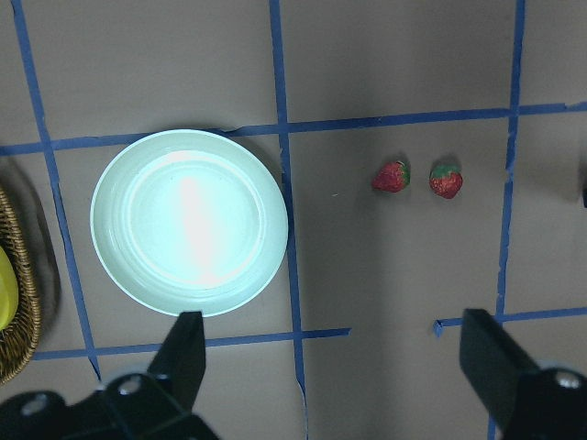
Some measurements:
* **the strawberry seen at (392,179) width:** 32 mm.
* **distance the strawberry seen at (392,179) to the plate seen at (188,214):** 212 mm.
